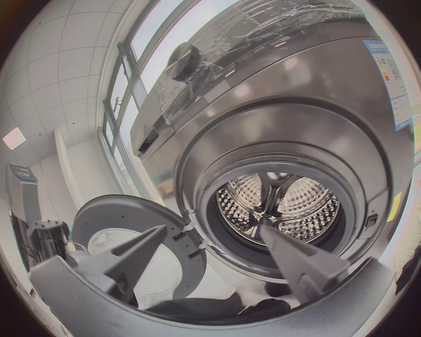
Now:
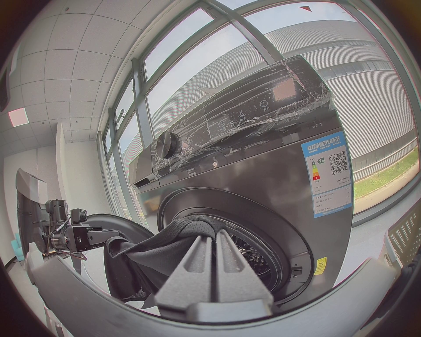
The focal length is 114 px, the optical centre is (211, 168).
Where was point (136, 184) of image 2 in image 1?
[141, 149]
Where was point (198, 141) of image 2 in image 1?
[238, 33]
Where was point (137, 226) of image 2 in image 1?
[149, 204]
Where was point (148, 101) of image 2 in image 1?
[142, 80]
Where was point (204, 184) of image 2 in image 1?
[258, 94]
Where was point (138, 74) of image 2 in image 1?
[127, 57]
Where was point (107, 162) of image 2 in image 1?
[113, 155]
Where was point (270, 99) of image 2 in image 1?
out of view
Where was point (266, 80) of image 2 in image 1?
out of view
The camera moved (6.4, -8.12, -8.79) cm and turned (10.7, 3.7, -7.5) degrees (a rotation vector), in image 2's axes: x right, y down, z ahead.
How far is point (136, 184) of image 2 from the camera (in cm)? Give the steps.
Same point in image 1: (141, 149)
Lens distortion: too large to triangulate
Depth ≈ 35.6 cm
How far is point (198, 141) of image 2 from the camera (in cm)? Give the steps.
Same point in image 1: (238, 33)
Lens distortion: too large to triangulate
Depth ≈ 19.1 cm
